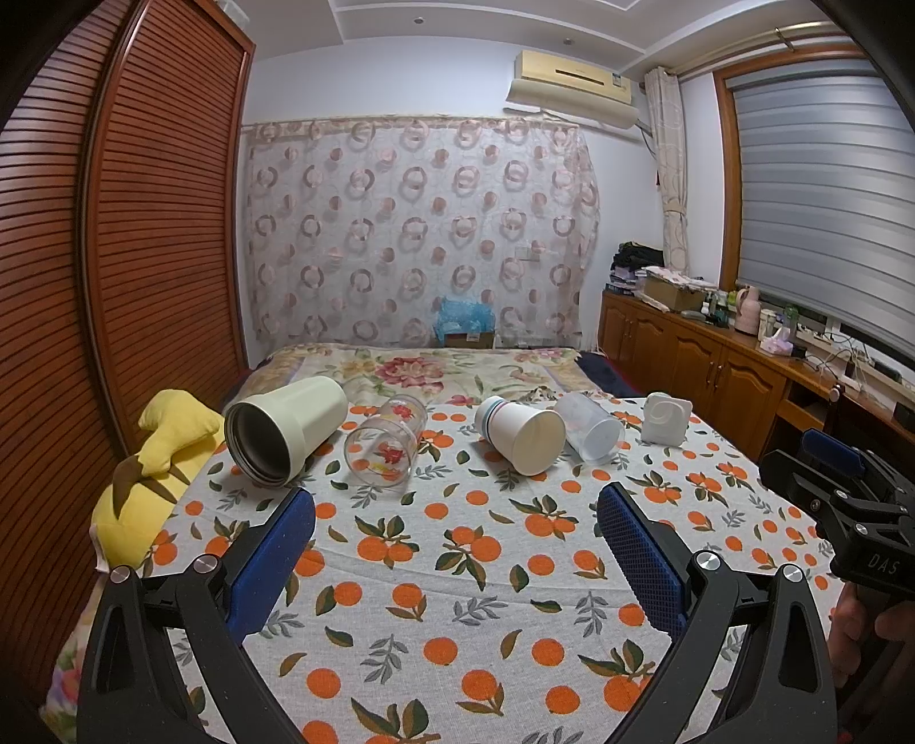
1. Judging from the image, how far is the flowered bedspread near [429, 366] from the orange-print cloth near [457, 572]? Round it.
Around 1.19 m
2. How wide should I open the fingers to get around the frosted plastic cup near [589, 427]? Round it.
Around 0.05 m
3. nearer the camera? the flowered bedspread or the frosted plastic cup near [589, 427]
The frosted plastic cup
